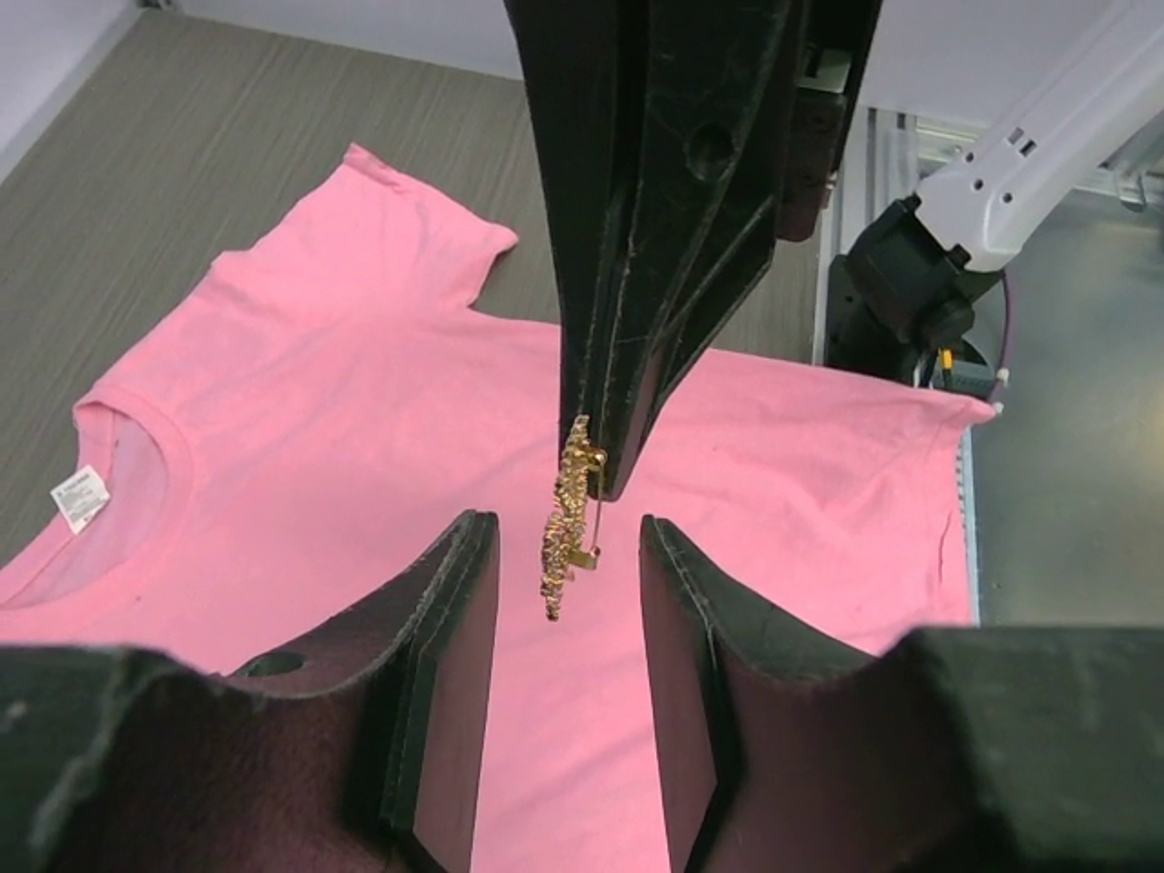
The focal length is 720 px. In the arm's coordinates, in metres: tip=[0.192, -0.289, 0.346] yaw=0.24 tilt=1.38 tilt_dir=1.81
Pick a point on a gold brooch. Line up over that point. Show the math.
Gold brooch: at (564, 553)
Going straight down, the gripper lands at: (567, 527)
Offset right in the picture ~ 0.000 m
Offset up in the picture ~ -0.005 m
Picture right, in the arm's axes = (cos(yaw), sin(yaw)) = (cos(0.24), sin(0.24)) = (0.971, 0.238)
Picture up, in the arm's axes = (-sin(yaw), cos(yaw)) = (-0.238, 0.971)
Move = offset right * picture right + offset up * picture up = 0.000 * (0.971, 0.238) + (-0.005) * (-0.238, 0.971) = (0.001, -0.005) m
Goal = tip + move = (0.192, -0.289) + (0.001, -0.005) = (0.193, -0.294) m
Length of the move = sqrt(0.001**2 + (-0.005)**2) = 0.005 m
Lined up already (within 0.02 m)? 0.005 < 0.02, so yes
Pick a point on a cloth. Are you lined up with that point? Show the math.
Cloth: at (324, 404)
Going straight down, the gripper lands at: (567, 527)
Offset right in the picture ~ -0.172 m
Offset up in the picture ~ 0.220 m
Picture right, in the arm's axes = (cos(yaw), sin(yaw)) = (cos(0.24), sin(0.24)) = (0.971, 0.238)
Picture up, in the arm's axes = (-sin(yaw), cos(yaw)) = (-0.238, 0.971)
Move = offset right * picture right + offset up * picture up = -0.172 * (0.971, 0.238) + 0.220 * (-0.238, 0.971) = (-0.219, 0.173) m
Goal = tip + move = (0.192, -0.289) + (-0.219, 0.173) = (-0.027, -0.116) m
Length of the move = sqrt((-0.219)**2 + 0.173**2) = 0.279 m
Lined up (within 0.02 m)? 0.279 >= 0.02, so no
